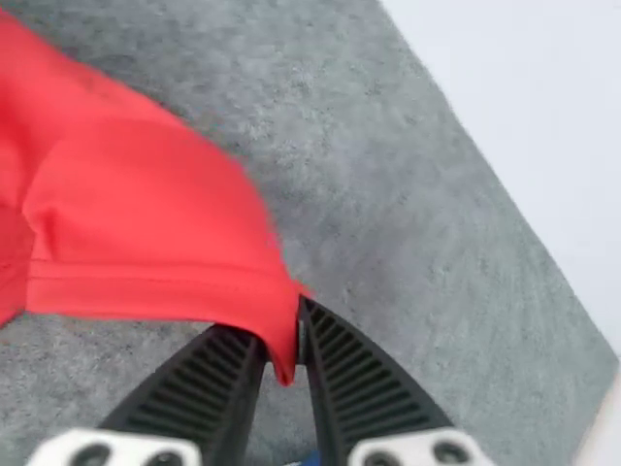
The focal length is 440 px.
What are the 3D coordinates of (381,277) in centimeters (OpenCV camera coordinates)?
(4.8, 3.3, 33.4)

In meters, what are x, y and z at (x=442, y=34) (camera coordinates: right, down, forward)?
(0.089, -0.143, 0.315)

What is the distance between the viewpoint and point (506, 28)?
0.285 metres

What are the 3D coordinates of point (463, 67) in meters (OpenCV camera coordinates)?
(0.107, -0.124, 0.327)

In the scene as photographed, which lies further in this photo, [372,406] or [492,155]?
[492,155]

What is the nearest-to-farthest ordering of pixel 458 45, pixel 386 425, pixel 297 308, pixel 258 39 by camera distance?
1. pixel 386 425
2. pixel 297 308
3. pixel 258 39
4. pixel 458 45

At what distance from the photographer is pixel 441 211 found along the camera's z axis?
0.361 metres

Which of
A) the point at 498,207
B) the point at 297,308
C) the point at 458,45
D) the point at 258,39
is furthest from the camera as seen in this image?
the point at 498,207

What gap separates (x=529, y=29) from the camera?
0.277 m

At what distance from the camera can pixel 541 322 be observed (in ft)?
1.397

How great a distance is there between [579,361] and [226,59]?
44.7cm

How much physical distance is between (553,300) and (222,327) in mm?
410

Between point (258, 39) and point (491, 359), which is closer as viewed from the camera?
point (258, 39)

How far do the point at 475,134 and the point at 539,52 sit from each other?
9.1cm

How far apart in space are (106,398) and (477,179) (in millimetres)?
321

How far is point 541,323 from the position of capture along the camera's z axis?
42.6cm

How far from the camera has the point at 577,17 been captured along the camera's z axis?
255 millimetres

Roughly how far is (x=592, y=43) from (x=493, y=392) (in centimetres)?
29.0

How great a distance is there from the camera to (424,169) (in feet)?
1.151

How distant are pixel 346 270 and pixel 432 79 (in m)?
0.169

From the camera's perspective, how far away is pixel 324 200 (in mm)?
309

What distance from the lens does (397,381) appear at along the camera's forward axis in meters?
0.095
